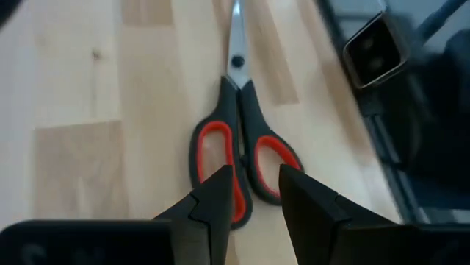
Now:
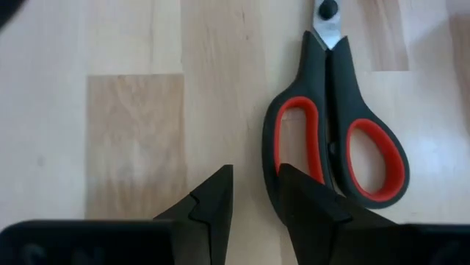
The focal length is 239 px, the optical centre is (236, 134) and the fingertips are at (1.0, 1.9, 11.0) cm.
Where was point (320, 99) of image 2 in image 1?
[233, 125]
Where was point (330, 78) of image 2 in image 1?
[241, 109]
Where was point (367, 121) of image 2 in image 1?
[270, 137]
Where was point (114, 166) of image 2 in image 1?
[60, 206]
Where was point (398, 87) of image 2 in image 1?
[292, 115]
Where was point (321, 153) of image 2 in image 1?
[236, 164]
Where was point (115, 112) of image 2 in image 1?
[61, 158]
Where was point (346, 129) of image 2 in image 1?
[254, 143]
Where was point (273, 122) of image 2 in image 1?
[197, 144]
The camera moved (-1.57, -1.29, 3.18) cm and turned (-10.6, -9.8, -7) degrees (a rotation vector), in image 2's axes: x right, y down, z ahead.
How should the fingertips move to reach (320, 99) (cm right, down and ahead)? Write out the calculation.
In image 1: (233, 125)
Lens distortion: small
With the camera's turn undone = (233, 125) rotated by (10.6, 9.8, 7) degrees = (279, 82)
Parallax in x = 279 - 320 = -41 px
Pixels from centre = 279 - 236 = 43 px
Depth = (focal length * move right - pixels from centre * move ahead) / parallax = (239 * (-1.57) - 43 * 3.18) / (-41) = (-375.23 - 136.74) / (-41) = -511.97 / (-41) = 12.5 cm
Right of the camera = (x - centre x) * depth / focal length = (320 - 236) * 12.5 / 239 = 4.4 cm
Down from the camera = (y - centre y) * depth / focal length = (99 - 134) * 12.5 / 239 = -1.8 cm
From the fingertips = (right, down, depth) - fingertips = (4.4, -1.8, 12.5) - (1.0, 1.9, 11.0) = (3.4, -3.7, 1.5) cm
Between the fingers? no
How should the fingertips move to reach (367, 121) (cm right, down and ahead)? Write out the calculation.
In image 1: (270, 137)
Lens distortion: small
With the camera's turn undone = (270, 137) rotated by (10.6, 9.8, 7) degrees = (316, 99)
Parallax in x = 316 - 367 = -51 px
Pixels from centre = 316 - 236 = 80 px
Depth = (focal length * move right - pixels from centre * move ahead) / parallax = (239 * (-1.57) - 80 * 3.18) / (-51) = (-375.23 - 254.4) / (-51) = -629.63 / (-51) = 12.3 cm
Right of the camera = (x - centre x) * depth / focal length = (367 - 236) * 12.3 / 239 = 6.7 cm
Down from the camera = (y - centre y) * depth / focal length = (121 - 134) * 12.3 / 239 = -0.7 cm
From the fingertips = (right, down, depth) - fingertips = (6.7, -0.7, 12.3) - (1.0, 1.9, 11.0) = (5.7, -2.6, 1.3) cm
Between the fingers? no
